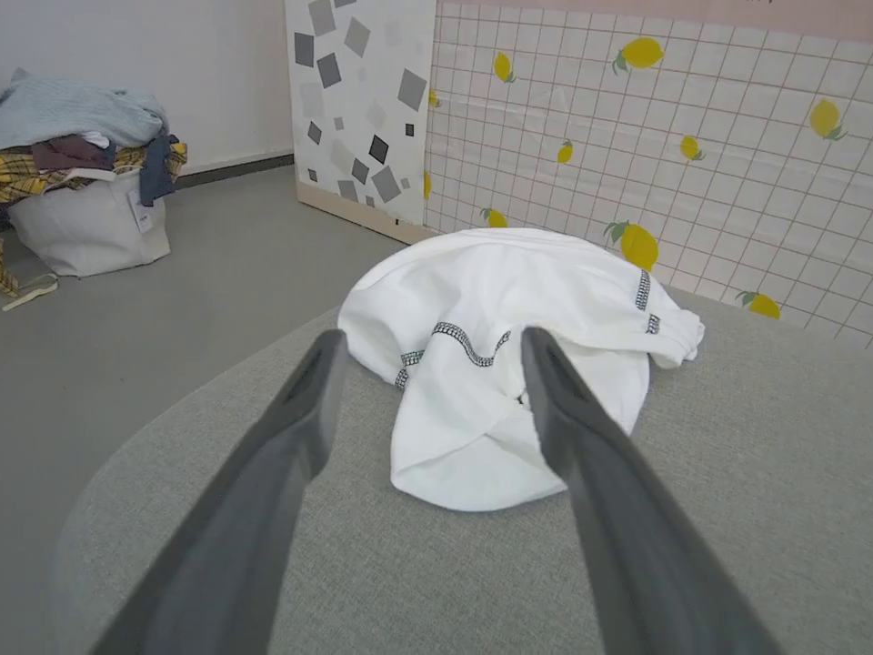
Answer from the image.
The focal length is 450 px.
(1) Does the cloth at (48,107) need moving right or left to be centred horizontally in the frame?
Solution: Right.
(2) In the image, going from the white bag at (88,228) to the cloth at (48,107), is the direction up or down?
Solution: Up.
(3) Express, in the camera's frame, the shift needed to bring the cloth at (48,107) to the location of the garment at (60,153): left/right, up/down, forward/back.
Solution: Right 34 mm, down 106 mm and back 3 mm.
